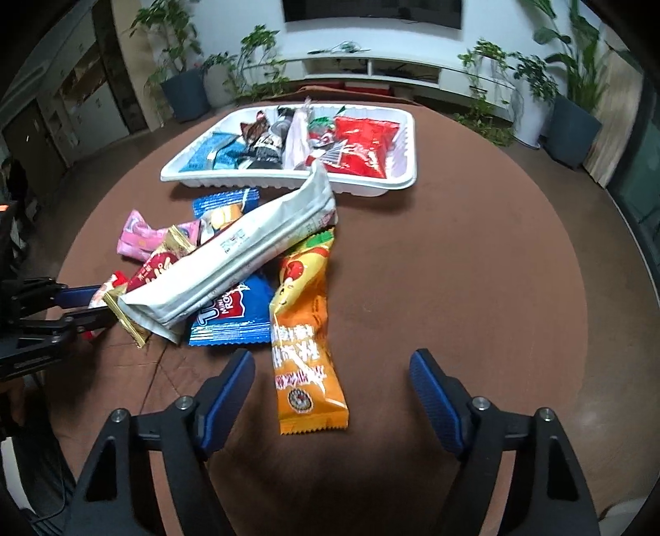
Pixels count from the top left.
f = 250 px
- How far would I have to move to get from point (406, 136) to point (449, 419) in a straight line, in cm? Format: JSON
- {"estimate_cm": 25.4}
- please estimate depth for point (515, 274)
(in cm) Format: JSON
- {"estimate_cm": 15.6}
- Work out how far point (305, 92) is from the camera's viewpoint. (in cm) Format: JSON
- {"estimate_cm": 36.7}
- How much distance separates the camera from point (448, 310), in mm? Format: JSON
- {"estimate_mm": 147}
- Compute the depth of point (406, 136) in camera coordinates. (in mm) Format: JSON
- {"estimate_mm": 221}
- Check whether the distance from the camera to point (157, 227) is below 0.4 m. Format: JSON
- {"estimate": true}
